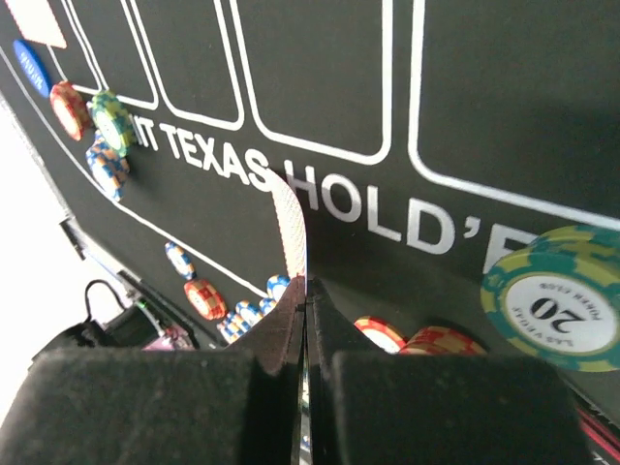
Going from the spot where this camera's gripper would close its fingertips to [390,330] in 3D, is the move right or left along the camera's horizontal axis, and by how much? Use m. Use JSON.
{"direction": "right", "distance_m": 0.041}

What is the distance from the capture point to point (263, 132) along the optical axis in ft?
0.576

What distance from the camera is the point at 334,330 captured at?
0.091m

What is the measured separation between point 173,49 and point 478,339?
195 mm

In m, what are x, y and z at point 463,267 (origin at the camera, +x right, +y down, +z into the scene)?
(0.056, 0.012, 0.140)

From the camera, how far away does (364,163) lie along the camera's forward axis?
144 millimetres

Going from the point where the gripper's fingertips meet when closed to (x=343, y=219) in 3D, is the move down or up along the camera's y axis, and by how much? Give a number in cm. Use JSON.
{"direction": "up", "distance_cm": 2.7}

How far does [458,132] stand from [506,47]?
0.084 ft

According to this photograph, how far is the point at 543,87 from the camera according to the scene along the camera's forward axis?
0.093m

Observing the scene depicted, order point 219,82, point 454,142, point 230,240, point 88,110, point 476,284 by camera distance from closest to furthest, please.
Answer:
point 454,142 < point 476,284 < point 219,82 < point 230,240 < point 88,110

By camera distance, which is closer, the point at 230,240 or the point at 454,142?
the point at 454,142

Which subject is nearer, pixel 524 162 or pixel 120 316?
pixel 524 162

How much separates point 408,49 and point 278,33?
53 mm

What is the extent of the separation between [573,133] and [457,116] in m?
0.030

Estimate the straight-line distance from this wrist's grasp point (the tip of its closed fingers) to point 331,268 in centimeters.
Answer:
4.9

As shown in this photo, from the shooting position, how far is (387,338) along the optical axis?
18.9cm

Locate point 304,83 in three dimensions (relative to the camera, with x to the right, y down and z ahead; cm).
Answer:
(-0.2, -5.8, 14.4)

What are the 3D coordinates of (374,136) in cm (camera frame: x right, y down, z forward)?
(2.3, -3.6, 13.5)

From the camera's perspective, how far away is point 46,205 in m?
0.677

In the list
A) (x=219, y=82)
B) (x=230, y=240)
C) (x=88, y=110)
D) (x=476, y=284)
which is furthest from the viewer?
(x=88, y=110)

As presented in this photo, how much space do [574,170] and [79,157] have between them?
443 millimetres

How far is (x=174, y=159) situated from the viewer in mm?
252

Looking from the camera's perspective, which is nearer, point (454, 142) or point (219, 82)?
point (454, 142)

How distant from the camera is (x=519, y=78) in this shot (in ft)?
0.313

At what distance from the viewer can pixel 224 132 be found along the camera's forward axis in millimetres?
197

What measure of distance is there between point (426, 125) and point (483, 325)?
8.1cm

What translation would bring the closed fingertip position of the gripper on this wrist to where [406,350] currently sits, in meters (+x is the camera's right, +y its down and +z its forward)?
(0.042, 0.029, 0.012)
